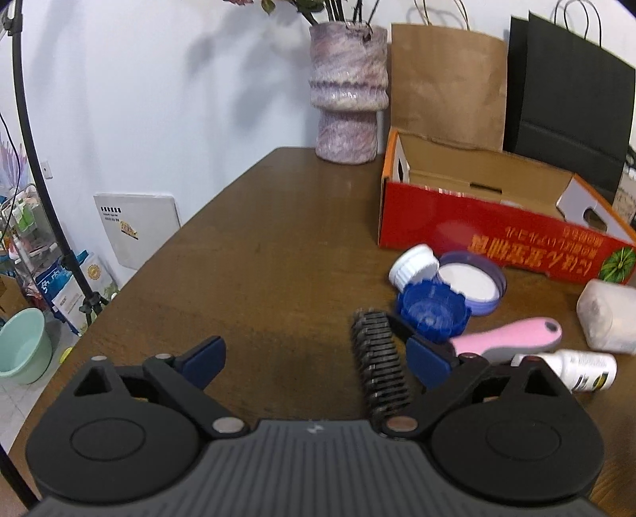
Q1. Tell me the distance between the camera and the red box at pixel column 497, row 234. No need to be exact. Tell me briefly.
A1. Close to 24 cm.

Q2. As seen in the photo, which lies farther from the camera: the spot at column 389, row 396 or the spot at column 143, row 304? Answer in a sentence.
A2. The spot at column 143, row 304 is the more distant one.

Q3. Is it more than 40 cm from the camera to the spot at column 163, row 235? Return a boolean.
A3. True

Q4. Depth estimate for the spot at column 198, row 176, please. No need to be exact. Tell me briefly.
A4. About 72 cm.

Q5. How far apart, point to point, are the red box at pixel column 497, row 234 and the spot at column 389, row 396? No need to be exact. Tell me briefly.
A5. Around 18 cm, point to point.

